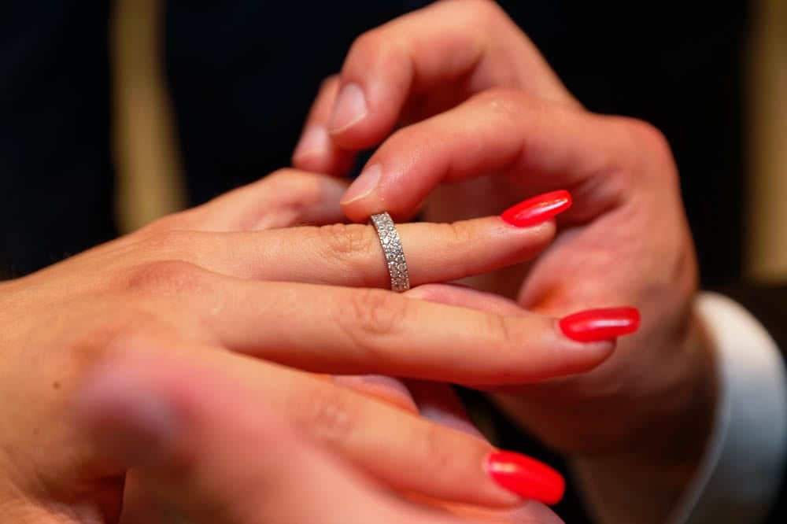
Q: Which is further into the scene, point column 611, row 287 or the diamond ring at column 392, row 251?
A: Point column 611, row 287.
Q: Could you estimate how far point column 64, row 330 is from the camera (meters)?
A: About 0.193 m.
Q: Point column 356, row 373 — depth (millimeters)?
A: About 206 mm.
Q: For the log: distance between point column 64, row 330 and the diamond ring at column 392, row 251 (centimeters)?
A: About 7.1 cm.
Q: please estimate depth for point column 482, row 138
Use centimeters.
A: About 23.0 cm.
